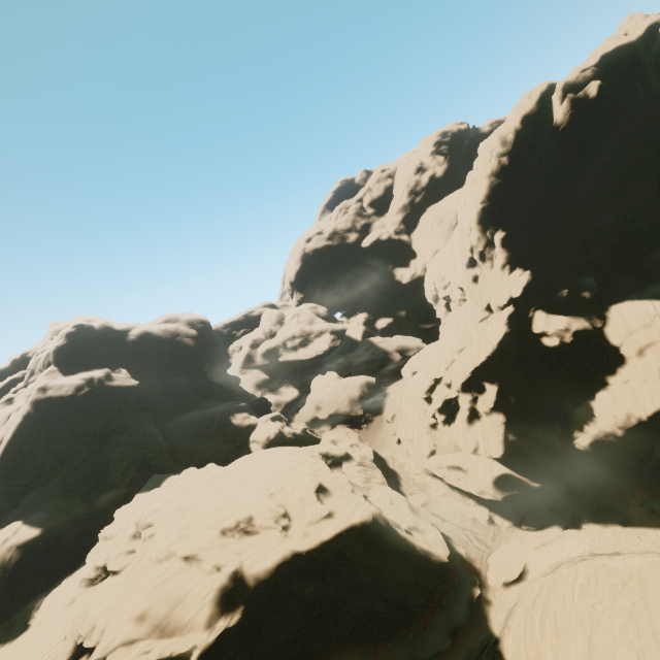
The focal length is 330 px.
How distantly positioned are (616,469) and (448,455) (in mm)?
16971

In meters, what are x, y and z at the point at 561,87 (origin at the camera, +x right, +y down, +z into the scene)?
(24.27, -25.46, 34.59)

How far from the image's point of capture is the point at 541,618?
21.8m

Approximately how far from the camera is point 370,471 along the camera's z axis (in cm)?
4691

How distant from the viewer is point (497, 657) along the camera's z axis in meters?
25.6

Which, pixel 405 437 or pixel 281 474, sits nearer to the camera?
pixel 281 474

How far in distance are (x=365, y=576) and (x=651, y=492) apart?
28849 millimetres

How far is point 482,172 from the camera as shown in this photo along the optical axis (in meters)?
40.0

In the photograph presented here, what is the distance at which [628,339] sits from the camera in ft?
104

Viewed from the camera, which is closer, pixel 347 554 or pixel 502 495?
pixel 347 554

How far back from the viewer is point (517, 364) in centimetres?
3778

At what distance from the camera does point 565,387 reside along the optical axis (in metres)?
35.7

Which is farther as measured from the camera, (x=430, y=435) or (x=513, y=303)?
(x=430, y=435)

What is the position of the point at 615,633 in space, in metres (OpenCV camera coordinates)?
(14.12, 15.04, 16.34)

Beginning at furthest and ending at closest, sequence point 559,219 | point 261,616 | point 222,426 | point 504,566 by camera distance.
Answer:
point 222,426 > point 559,219 > point 504,566 > point 261,616

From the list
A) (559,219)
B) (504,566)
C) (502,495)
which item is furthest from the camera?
(559,219)

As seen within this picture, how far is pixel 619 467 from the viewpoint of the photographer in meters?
32.1

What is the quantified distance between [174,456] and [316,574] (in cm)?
3418

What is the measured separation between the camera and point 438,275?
63250 mm

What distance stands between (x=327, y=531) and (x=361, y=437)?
28713mm

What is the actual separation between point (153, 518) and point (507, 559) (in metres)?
35.2

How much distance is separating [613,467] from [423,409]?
24120 millimetres

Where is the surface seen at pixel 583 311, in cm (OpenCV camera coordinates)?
(2743, -196, 3575)
